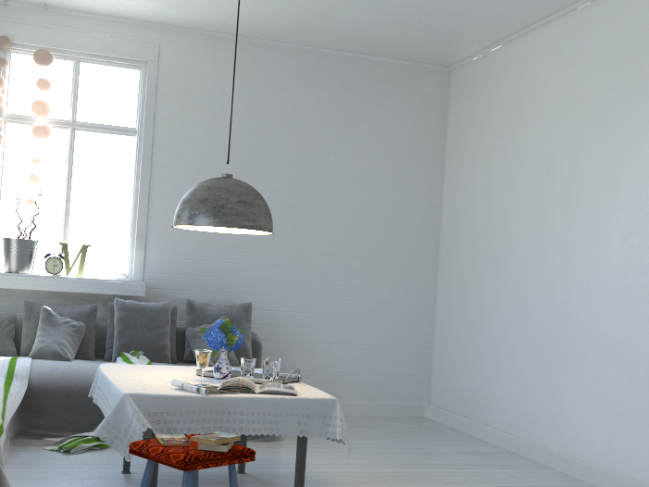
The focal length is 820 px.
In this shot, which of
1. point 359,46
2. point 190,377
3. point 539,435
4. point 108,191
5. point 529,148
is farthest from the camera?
point 359,46

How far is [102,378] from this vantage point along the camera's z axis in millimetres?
4690

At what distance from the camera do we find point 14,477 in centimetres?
493

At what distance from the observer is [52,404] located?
20.0 ft

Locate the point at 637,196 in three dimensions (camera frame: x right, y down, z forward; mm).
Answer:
(2180, -324, 5840)

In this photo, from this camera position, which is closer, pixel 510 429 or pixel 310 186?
pixel 510 429

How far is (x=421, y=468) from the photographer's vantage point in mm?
6054

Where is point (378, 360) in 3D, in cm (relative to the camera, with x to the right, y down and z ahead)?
(55, 121, 847)

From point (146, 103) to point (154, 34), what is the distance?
26.1 inches

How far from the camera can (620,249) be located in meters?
5.96

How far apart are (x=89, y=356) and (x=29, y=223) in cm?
143

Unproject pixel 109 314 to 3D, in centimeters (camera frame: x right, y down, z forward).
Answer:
(-191, 63, 722)

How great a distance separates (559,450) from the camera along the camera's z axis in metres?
6.42

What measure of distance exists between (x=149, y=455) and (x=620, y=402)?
3654 millimetres

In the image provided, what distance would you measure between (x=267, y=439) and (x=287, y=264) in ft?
6.84

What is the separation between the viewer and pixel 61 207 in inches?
298

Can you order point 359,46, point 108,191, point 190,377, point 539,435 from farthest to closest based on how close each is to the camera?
point 359,46
point 108,191
point 539,435
point 190,377

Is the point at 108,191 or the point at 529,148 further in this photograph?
the point at 108,191

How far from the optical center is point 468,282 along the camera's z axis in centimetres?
803

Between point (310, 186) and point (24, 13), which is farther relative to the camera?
point (310, 186)

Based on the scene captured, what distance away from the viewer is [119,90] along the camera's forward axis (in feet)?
25.5

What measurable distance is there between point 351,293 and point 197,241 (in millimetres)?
1663

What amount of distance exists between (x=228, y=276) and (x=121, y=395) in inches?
157
